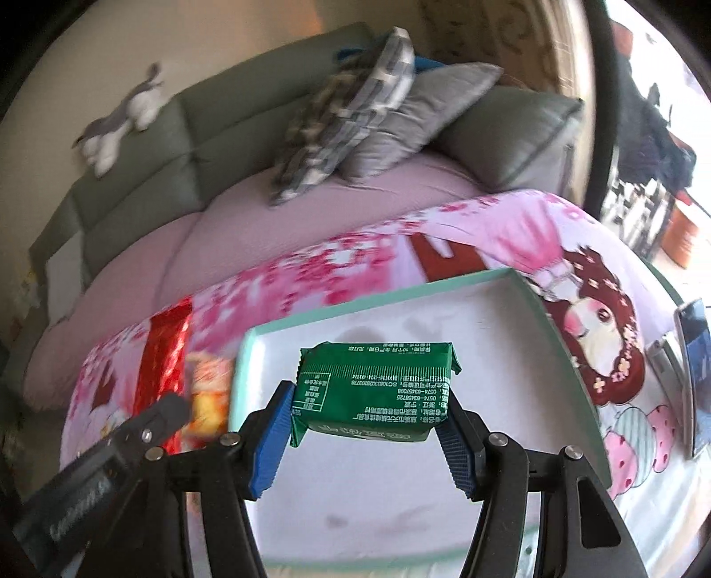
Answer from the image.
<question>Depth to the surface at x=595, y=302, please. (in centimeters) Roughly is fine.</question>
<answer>Estimated at 22 centimeters.</answer>
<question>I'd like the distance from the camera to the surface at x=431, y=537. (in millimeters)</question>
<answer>145 millimeters from the camera.</answer>
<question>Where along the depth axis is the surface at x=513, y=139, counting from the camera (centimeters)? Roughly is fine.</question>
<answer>I'd say 36 centimeters.</answer>
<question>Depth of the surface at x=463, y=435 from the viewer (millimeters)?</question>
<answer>Maybe 77 millimeters.</answer>
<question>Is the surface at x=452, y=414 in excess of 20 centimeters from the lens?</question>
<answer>no</answer>
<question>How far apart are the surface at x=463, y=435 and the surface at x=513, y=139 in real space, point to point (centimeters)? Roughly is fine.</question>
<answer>Approximately 51 centimeters.</answer>
